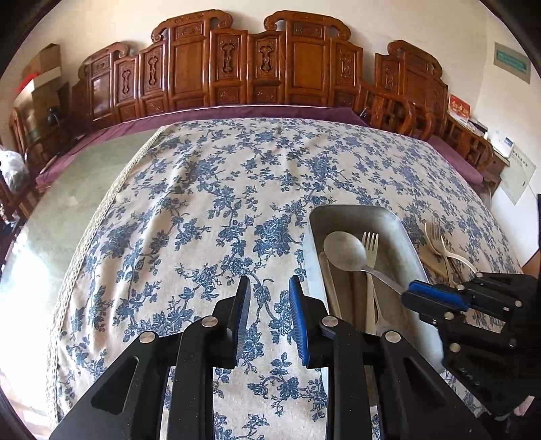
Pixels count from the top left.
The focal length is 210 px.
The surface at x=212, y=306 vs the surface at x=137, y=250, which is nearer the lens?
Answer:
The nearer to the camera, of the surface at x=212, y=306 and the surface at x=137, y=250, is the surface at x=212, y=306.
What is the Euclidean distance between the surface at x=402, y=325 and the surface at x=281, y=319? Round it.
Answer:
From the surface at x=402, y=325 to the surface at x=281, y=319 it is 0.15 m.
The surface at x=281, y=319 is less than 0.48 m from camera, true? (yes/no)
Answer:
Yes.
